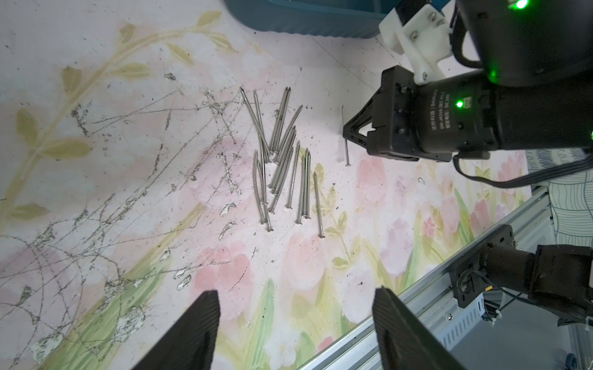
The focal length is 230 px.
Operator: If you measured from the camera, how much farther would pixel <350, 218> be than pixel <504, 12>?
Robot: 7.9 inches
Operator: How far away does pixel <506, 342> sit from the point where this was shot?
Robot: 18.5 inches
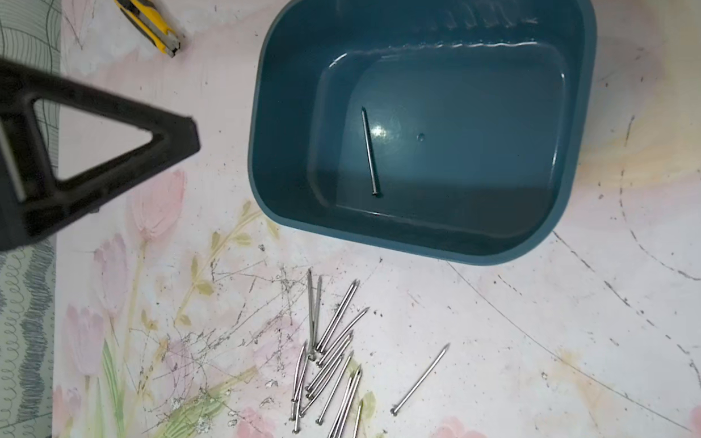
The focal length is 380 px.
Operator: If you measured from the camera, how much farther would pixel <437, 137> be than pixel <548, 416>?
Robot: 2.4 inches
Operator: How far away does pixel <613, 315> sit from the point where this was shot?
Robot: 8.9 inches
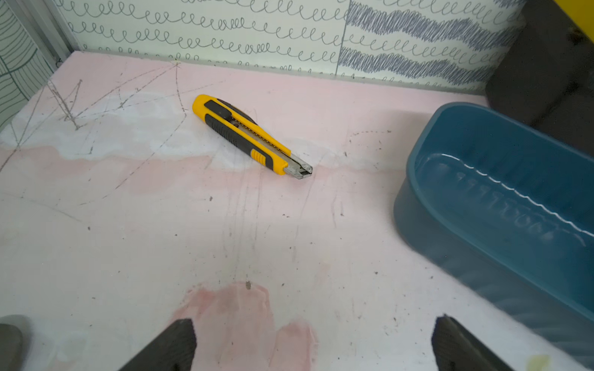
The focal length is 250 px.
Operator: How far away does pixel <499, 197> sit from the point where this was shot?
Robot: 10.6 inches
